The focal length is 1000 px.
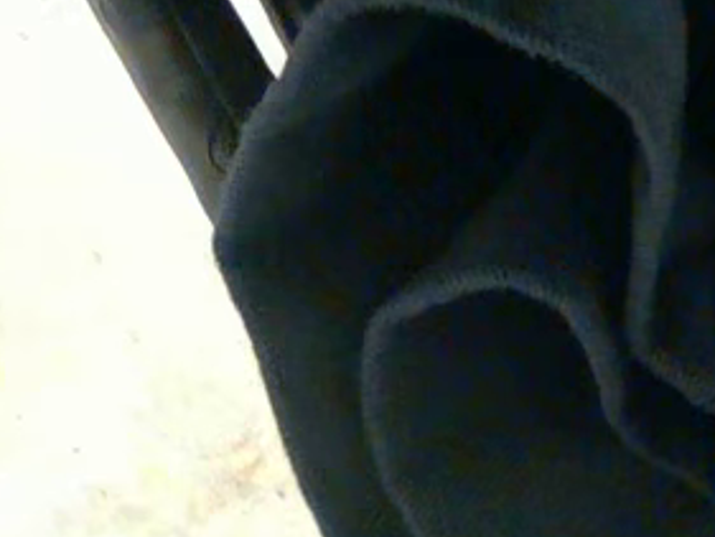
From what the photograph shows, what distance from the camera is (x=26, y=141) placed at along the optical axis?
2.454ft

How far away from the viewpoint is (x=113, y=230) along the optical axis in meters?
0.737

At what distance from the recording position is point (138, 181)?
0.741 meters

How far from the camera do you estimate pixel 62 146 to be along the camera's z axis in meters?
0.747

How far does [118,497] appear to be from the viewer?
0.709 meters
